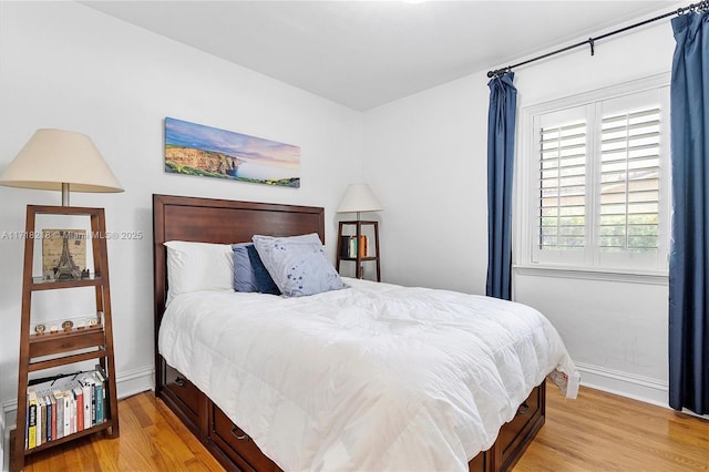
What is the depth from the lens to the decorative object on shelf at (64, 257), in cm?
179.2
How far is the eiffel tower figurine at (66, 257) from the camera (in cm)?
179.4
